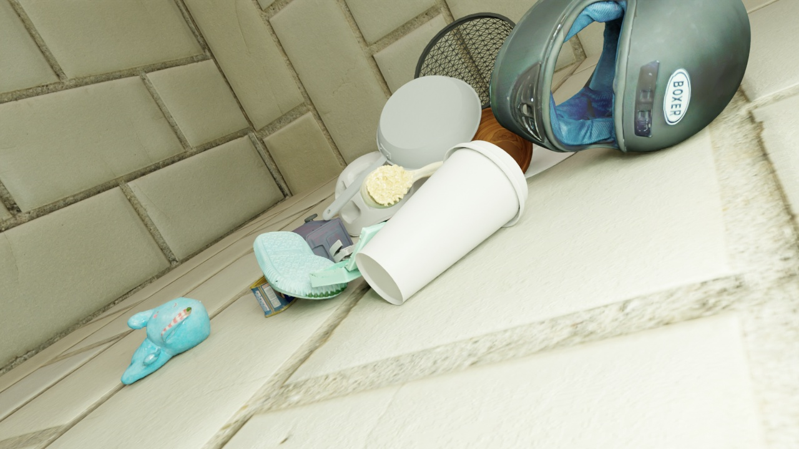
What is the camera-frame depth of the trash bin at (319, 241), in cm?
110.3
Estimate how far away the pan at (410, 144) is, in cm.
102.4
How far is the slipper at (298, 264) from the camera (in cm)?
92.0
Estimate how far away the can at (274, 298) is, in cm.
99.0
